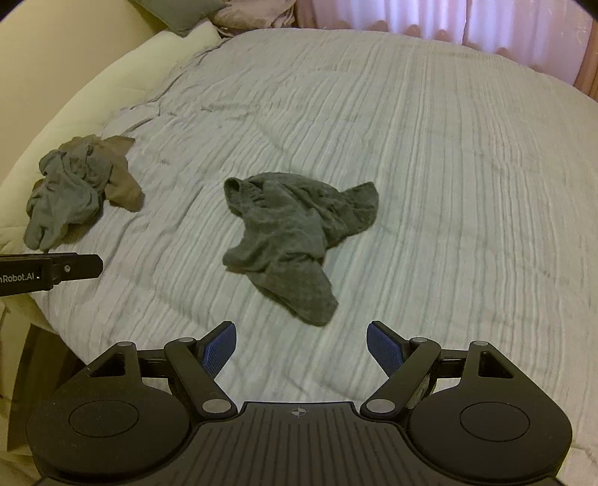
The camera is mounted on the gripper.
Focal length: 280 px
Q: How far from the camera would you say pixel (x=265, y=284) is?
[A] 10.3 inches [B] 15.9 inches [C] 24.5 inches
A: B
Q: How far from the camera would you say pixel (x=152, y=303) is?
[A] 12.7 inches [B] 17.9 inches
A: B
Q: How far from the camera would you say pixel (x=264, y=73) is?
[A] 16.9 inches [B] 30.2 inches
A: B
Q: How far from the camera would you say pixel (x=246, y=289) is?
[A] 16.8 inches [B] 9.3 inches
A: A
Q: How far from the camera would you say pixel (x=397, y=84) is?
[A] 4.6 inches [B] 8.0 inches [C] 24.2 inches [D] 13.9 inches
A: C
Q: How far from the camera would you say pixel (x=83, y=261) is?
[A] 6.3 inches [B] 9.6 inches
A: B
